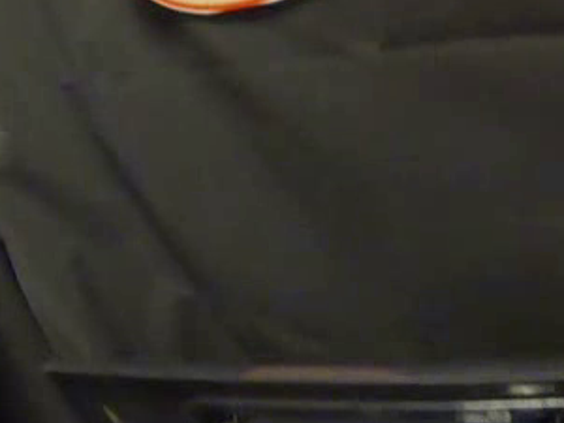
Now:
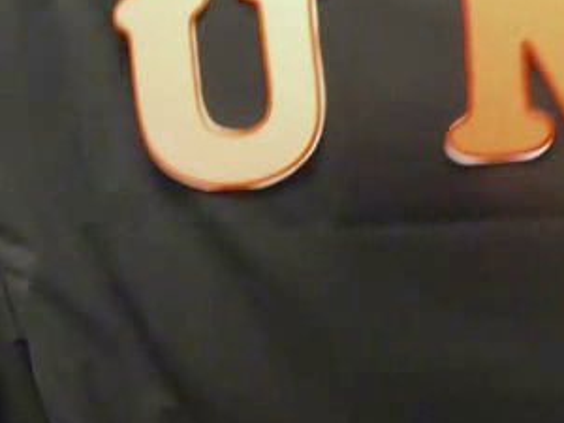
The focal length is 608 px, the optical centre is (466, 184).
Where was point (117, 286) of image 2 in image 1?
[104, 160]
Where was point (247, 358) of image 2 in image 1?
[274, 238]
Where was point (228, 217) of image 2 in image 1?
[237, 49]
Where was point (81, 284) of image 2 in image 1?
[60, 163]
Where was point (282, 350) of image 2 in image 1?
[320, 225]
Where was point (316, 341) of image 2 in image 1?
[365, 210]
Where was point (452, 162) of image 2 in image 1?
out of view
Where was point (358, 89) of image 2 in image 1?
out of view
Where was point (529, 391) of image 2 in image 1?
out of view
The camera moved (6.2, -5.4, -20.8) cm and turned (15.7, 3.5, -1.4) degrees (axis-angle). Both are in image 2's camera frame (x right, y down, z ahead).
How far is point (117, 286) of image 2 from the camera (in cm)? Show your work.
Same point in image 1: (104, 160)
Lens distortion: too large to triangulate
Estimated depth ≈ 78.5 cm
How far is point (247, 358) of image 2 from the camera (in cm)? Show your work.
Same point in image 1: (274, 238)
Lens distortion: too large to triangulate
Estimated depth ≈ 78.3 cm
